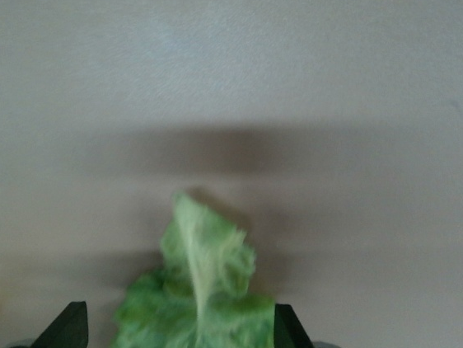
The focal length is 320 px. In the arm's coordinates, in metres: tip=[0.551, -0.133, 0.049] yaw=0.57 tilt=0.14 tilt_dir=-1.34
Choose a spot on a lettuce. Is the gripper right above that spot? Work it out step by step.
Lettuce: at (194, 333)
Spot straight below the gripper: (189, 278)
Error right in the picture: about 0.002 m
Error up in the picture: about -0.044 m
Picture right, in the arm's axes = (cos(yaw), sin(yaw)) = (cos(0.57), sin(0.57)) = (0.842, 0.540)
Picture up, in the arm's axes = (-sin(yaw), cos(yaw)) = (-0.540, 0.842)
Move = error right * picture right + error up * picture up = 0.002 * (0.842, 0.540) + (-0.044) * (-0.540, 0.842) = (0.025, -0.036) m
Goal = tip + move = (0.551, -0.133) + (0.025, -0.036) = (0.576, -0.169) m
Length of the move = sqrt(0.025^2 + (-0.036)^2) = 0.044 m
Lined up (within 0.02 m)? 0.044 >= 0.02, so no
